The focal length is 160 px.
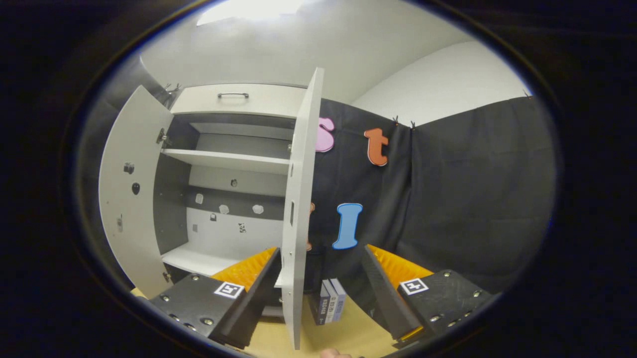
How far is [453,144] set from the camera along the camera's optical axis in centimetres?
65.9

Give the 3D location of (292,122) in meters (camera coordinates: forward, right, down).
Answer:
(0.461, -0.085, -0.214)

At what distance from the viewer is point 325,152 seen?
0.793m

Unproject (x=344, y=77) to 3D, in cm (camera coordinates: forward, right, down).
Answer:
(152.1, 30.4, -144.4)

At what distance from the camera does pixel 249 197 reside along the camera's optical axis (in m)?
0.644

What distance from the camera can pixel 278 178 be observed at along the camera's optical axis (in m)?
0.679

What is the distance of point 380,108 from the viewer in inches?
56.14

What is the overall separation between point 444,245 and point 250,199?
1.026m

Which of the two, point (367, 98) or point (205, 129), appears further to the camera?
point (367, 98)

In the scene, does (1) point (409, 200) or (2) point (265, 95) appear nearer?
(2) point (265, 95)

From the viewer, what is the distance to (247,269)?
95 millimetres

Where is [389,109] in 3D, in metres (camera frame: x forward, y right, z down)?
(1.304, 0.686, -0.816)

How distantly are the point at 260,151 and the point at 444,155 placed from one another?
0.998 m

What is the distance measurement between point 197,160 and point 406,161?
1.111 meters

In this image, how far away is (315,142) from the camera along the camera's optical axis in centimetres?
21.1

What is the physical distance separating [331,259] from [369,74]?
2085 mm

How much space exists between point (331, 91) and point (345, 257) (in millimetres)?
2167

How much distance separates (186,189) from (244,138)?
1.240 ft

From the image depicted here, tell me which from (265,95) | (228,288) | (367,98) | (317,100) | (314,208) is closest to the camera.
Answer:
(228,288)

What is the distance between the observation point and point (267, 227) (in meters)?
0.660

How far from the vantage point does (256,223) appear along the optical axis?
0.647m

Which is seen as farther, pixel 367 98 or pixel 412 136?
pixel 367 98

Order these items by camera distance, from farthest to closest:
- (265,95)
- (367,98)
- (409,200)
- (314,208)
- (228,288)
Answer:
(367,98)
(409,200)
(314,208)
(265,95)
(228,288)
